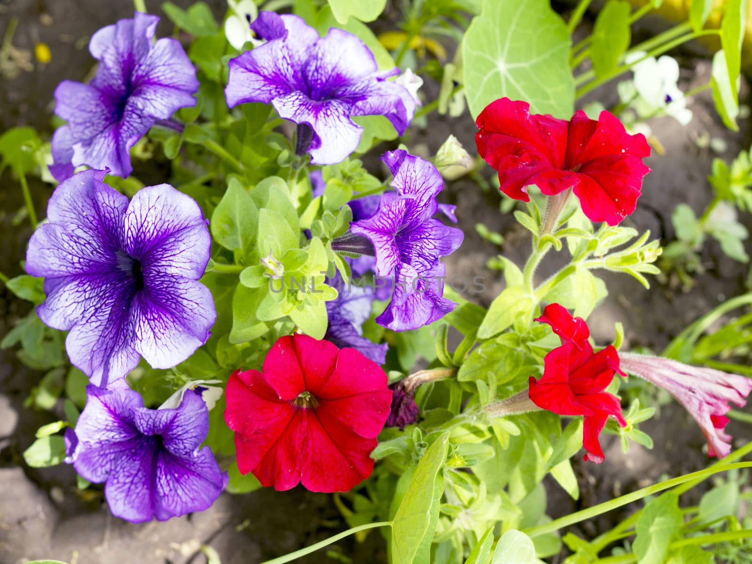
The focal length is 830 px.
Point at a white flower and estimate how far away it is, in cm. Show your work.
Position in the image: (660, 85)
Edges: (635, 51), (687, 122)
Span in the image = √((687 - 635)² + (122 - 51)²) = 88 px
Real span ≈ 4.2 cm
Depth = focal length · real span / span in the image = 830 · 4.2 / 88 = 39.6 cm
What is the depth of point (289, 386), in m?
0.260
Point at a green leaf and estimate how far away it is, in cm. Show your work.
Position in the image: (235, 220)
Edges: (234, 178), (244, 255)
Span in the image = √((244 - 234)² + (255 - 178)²) = 78 px
Real span ≈ 2.6 cm
Depth = focal length · real span / span in the image = 830 · 2.6 / 78 = 27.7 cm
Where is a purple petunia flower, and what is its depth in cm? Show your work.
Position in the image: (122, 275)
Edges: (83, 171), (157, 367)
Span in the image = √((157 - 83)² + (367 - 171)²) = 210 px
Real span ≈ 6.5 cm
Depth = focal length · real span / span in the image = 830 · 6.5 / 210 = 25.7 cm
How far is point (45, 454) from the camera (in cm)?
31.4
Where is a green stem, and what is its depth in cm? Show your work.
Position in the image: (633, 64)
Edges: (576, 92), (716, 29)
Span in the image = √((716 - 576)² + (92 - 29)²) = 154 px
Real span ≈ 7.2 cm
Depth = focal length · real span / span in the image = 830 · 7.2 / 154 = 38.8 cm
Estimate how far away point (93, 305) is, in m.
0.263
